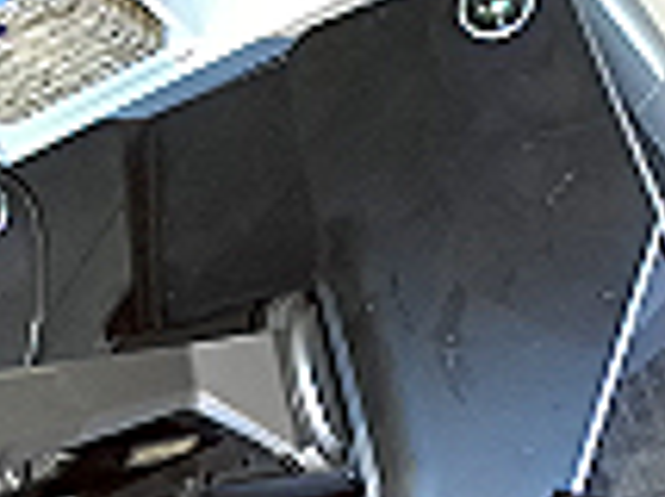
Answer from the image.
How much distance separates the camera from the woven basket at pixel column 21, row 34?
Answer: ~62.5 centimetres
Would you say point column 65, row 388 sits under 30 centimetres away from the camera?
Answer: Yes
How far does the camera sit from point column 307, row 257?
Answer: ~47.6 centimetres
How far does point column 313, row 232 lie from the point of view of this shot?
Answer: ~48.1 centimetres
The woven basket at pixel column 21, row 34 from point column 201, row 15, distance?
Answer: ~23.9 centimetres
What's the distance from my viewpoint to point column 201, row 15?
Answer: ~75.0 centimetres
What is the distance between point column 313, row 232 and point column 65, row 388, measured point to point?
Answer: ~30.6 centimetres
